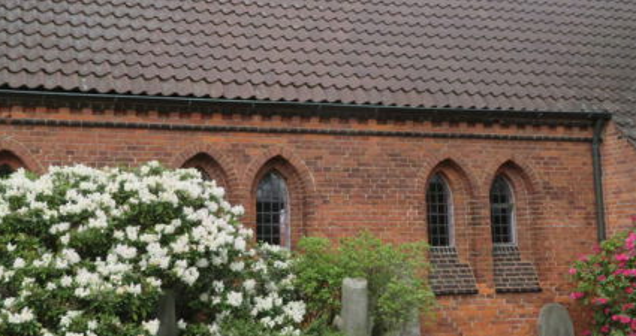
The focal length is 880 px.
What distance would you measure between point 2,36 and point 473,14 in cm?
836

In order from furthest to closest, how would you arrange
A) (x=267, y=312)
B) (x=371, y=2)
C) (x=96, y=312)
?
1. (x=371, y=2)
2. (x=267, y=312)
3. (x=96, y=312)

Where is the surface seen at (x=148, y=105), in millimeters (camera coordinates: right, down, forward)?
(-2372, -881, 12270)

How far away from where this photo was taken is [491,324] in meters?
13.8

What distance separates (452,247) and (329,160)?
2555 mm

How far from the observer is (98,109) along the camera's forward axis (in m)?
12.0

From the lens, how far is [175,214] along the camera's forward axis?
10147 millimetres

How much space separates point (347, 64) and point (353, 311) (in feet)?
15.4

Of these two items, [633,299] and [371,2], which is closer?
[633,299]

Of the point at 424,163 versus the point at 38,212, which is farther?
the point at 424,163

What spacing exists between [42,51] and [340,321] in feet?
18.3

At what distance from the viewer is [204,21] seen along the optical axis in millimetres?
13968

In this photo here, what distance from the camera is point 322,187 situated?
13.1m

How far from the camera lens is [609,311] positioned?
43.5 ft

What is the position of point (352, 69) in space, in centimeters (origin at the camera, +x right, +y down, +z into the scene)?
(54, -156, 1392)

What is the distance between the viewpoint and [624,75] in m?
15.8

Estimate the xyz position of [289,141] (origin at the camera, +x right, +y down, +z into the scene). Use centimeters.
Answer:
(-43, -40, 1306)

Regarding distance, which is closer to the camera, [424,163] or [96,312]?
[96,312]

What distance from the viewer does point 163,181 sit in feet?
33.3

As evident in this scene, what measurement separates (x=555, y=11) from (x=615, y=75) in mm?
1977

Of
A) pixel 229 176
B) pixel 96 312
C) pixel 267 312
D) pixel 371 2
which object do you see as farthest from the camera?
pixel 371 2

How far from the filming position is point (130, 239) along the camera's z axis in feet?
31.0

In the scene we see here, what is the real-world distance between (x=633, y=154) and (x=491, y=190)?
7.39 ft
